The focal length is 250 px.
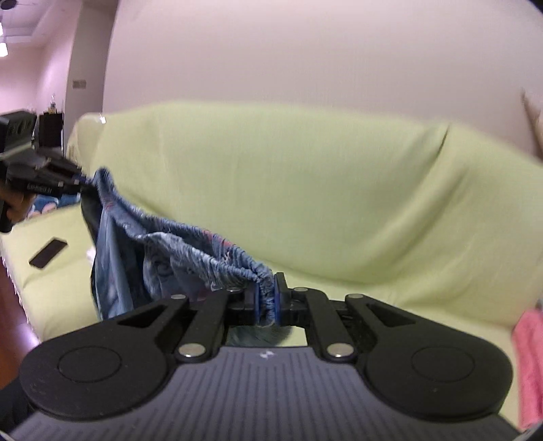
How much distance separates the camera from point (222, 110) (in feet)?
2.188

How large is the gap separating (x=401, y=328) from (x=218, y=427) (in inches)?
2.26

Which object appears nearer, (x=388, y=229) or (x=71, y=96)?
(x=388, y=229)

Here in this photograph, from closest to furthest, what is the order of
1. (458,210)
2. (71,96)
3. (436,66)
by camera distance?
(458,210), (436,66), (71,96)

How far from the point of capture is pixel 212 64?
0.928m

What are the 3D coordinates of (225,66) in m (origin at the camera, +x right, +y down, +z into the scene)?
(-0.197, -0.660, 0.902)

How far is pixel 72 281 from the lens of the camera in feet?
1.561

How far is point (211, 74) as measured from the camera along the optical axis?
3.092ft

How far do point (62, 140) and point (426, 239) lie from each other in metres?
3.046

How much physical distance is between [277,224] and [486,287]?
20.51 inches

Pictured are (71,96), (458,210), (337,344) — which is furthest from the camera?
(71,96)

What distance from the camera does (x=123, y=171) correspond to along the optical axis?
0.918 m

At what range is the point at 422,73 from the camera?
596 mm

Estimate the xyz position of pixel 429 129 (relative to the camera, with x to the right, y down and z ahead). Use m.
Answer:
(0.317, -0.191, 0.414)

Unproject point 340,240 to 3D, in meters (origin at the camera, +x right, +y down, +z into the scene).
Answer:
(0.152, 0.035, 0.552)

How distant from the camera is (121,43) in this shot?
1.255 m

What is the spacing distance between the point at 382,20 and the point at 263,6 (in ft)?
1.576

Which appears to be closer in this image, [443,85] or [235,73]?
[443,85]

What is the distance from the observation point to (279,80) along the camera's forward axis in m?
0.808

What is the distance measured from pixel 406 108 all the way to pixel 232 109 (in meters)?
0.527

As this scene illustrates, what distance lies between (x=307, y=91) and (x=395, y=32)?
0.392 meters

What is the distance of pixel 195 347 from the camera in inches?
2.36

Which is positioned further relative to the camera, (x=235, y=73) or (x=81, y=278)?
(x=235, y=73)
